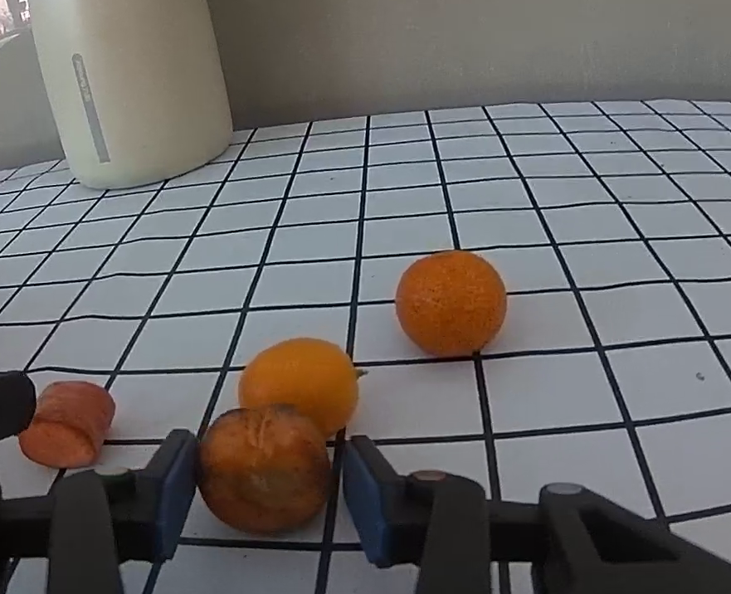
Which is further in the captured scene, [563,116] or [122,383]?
[563,116]

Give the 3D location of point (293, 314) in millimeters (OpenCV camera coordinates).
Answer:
(-30, 7, 259)

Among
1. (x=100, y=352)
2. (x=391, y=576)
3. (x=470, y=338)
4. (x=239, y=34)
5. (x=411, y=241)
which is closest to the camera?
(x=391, y=576)

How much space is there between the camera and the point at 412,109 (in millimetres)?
515

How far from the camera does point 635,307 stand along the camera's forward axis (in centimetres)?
23.7

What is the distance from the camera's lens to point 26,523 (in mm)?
78

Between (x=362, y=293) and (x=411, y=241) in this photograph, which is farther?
(x=411, y=241)

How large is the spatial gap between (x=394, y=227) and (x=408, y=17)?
25.1 cm

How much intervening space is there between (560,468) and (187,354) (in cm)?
14.9

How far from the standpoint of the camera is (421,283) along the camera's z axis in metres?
0.215

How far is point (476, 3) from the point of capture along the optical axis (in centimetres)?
46.5

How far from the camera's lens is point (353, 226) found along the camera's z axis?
12.79 inches

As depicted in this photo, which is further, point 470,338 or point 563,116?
point 563,116

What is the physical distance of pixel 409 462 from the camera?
0.600ft

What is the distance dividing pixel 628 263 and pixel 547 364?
0.277 ft

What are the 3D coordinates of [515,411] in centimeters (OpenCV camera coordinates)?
(5.0, 3.7, 19.7)

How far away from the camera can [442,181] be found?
0.362m

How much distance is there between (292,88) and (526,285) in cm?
33.0

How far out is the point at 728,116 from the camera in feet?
1.405

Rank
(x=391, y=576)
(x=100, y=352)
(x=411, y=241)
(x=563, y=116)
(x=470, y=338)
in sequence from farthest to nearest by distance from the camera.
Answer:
(x=563, y=116)
(x=411, y=241)
(x=100, y=352)
(x=470, y=338)
(x=391, y=576)

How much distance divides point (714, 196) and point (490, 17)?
0.823 feet

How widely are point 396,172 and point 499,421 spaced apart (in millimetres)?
221

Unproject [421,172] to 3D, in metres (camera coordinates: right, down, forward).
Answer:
(0.035, -0.076, 0.376)
